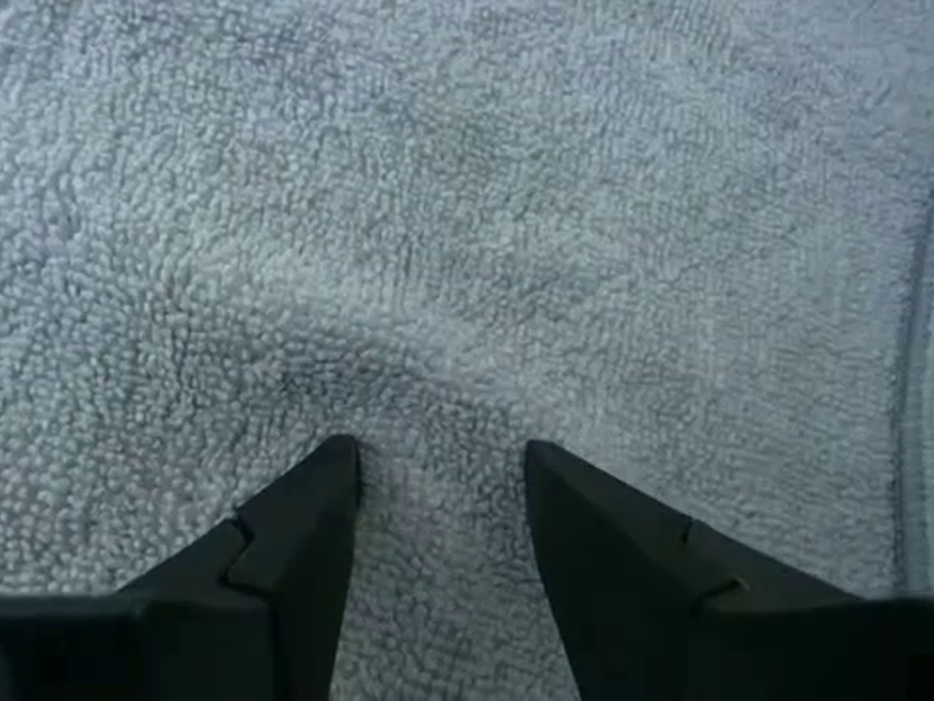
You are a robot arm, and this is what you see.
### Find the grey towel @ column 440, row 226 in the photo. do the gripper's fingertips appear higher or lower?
lower

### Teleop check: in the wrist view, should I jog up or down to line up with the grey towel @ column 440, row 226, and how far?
1.5 inches up

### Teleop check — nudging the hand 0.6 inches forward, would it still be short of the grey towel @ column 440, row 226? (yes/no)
yes

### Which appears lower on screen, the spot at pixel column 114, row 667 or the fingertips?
the spot at pixel column 114, row 667

